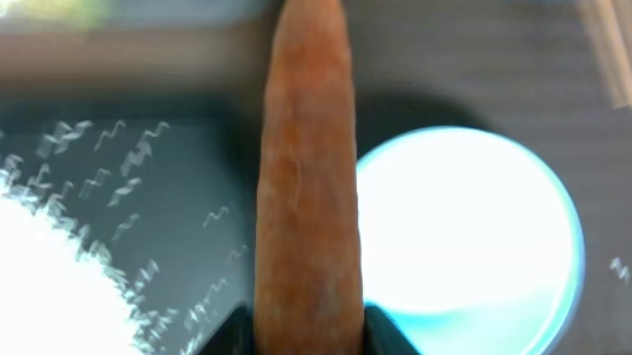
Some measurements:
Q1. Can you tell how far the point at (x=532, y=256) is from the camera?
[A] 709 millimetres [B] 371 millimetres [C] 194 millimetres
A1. C

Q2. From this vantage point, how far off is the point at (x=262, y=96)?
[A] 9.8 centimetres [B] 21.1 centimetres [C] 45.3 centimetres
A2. B

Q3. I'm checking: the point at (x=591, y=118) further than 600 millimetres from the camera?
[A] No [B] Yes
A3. A

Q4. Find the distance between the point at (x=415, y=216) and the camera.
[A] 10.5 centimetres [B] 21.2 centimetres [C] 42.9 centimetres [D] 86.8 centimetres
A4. B

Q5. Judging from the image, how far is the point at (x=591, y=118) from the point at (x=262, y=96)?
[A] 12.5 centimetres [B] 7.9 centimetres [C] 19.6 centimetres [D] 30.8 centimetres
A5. C

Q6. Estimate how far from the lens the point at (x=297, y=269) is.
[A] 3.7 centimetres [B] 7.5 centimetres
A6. B

